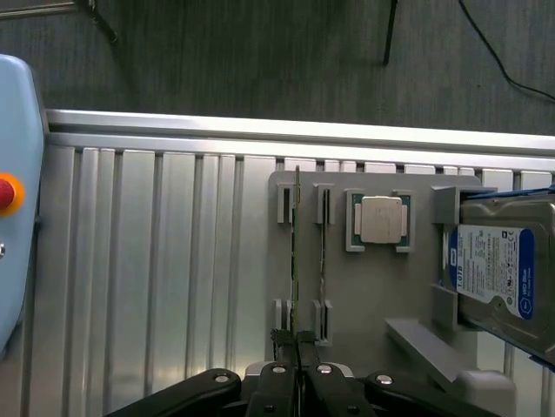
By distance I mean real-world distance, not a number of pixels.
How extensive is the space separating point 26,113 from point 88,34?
1.101 metres

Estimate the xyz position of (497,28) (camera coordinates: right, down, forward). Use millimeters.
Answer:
(792, -650, 1231)

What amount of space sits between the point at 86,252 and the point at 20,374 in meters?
0.136

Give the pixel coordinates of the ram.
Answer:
(294, 252)

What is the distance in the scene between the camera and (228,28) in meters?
1.187

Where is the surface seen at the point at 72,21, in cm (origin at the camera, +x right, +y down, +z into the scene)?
(-70.8, -64.7, 117.8)

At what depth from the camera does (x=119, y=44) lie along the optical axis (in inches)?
46.27

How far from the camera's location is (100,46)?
1174 mm

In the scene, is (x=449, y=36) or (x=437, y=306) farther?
(x=449, y=36)

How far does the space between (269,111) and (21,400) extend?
102.2 cm

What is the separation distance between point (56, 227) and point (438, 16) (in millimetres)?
1384

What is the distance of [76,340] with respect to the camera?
33.1 cm

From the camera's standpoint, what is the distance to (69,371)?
33.1cm

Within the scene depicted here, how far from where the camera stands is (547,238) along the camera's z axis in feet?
0.673

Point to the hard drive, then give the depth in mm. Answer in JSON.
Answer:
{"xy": [495, 271], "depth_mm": 249}

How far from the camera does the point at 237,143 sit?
34.0 centimetres

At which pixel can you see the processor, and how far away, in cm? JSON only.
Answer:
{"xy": [381, 218], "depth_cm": 31.8}

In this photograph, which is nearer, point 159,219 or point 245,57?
point 159,219

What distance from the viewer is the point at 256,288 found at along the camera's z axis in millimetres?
334

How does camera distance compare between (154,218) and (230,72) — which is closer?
(154,218)
